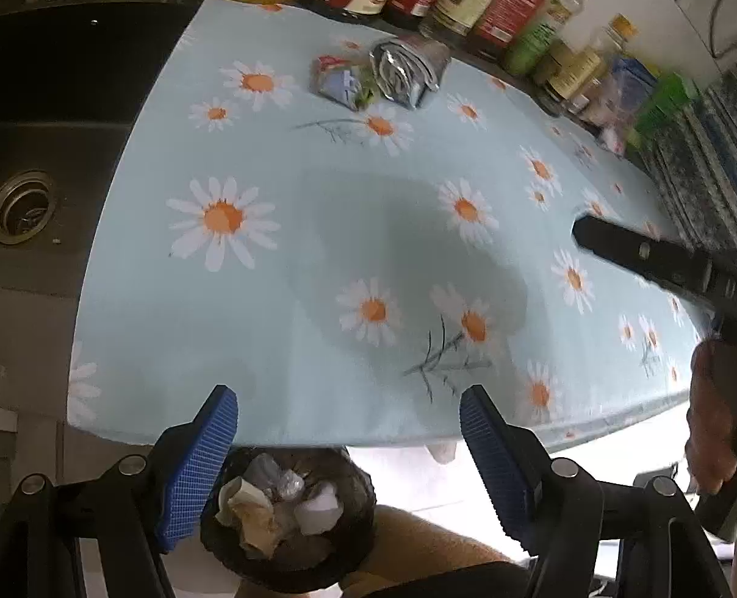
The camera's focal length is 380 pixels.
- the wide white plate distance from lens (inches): Not in view
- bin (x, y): (289, 523)
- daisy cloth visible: Yes
